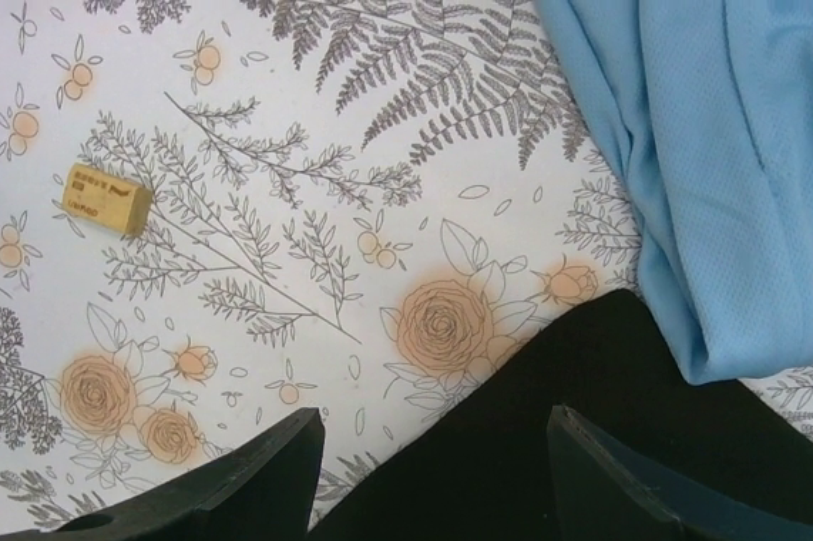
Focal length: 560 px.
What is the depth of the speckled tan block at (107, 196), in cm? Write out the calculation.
Real size ~ 2.0 cm
Endpoints: (98, 222), (115, 178)
Size in the image = sqrt((115 - 98)**2 + (222 - 178)**2) = 47 px
Distance from the camera = focal length * real size / size in the image = 560 * 2.0 / 47 = 23.8 cm
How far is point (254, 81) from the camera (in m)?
0.237
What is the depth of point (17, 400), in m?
0.273
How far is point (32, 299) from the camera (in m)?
0.265
